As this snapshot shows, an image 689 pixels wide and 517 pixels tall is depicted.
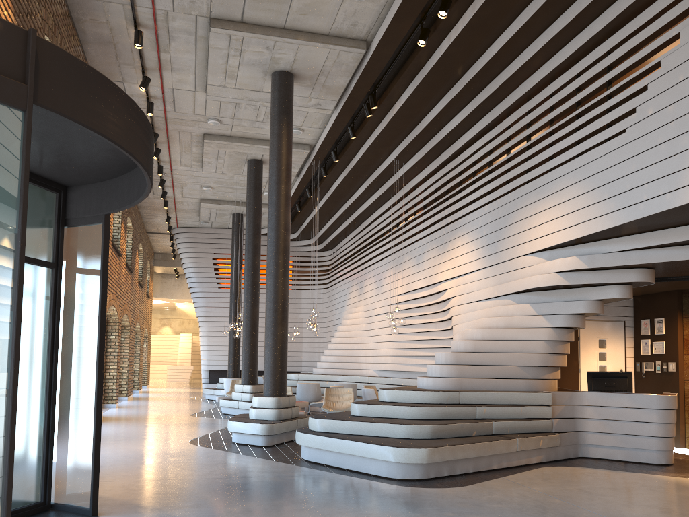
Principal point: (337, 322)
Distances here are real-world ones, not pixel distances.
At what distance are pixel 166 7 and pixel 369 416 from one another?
628 cm

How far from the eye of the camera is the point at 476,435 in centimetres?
740

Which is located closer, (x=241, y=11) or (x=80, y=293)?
(x=80, y=293)

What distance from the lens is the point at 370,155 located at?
42.3 ft

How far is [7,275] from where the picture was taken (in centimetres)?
264

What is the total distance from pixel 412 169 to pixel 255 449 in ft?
23.5

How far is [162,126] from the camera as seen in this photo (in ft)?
40.9

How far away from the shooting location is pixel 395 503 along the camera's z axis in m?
5.35

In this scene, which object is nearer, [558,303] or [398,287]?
[558,303]

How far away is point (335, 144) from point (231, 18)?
4.91 metres

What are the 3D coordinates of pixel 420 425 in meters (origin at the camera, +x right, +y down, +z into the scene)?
(0.98, 1.22, 7.00)

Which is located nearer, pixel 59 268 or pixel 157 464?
pixel 59 268

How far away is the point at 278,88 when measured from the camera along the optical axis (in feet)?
31.8

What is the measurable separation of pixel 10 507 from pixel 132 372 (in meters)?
17.5

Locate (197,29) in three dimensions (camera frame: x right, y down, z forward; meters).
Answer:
(-2.08, -4.34, 8.79)

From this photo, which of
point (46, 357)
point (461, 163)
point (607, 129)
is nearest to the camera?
point (46, 357)

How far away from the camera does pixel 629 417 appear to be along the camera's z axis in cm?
791

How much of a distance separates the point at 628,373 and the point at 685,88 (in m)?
3.99

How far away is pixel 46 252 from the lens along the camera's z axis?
490cm

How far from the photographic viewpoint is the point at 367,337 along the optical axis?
53.4 ft

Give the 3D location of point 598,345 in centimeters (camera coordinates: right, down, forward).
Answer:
(454, 39, 1033)

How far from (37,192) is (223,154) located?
933 cm

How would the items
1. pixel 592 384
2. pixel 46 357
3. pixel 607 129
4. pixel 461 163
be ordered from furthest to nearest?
pixel 461 163 → pixel 592 384 → pixel 607 129 → pixel 46 357
